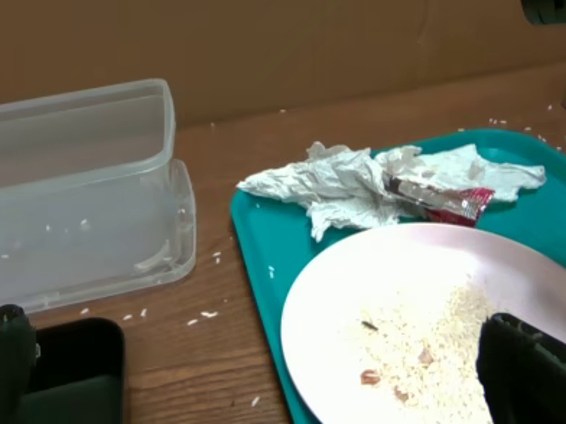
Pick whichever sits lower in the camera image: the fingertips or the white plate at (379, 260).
The fingertips
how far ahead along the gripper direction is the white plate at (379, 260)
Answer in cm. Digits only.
19.5
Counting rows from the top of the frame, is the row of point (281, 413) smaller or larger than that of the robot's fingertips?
Larger
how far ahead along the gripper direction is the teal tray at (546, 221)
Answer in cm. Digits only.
23.9
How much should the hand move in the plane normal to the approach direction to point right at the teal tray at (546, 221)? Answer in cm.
right: 22.7, down: 12.8
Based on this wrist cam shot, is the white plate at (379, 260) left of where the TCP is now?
No
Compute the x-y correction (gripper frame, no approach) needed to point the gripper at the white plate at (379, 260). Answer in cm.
right: 8.5, down: 13.1
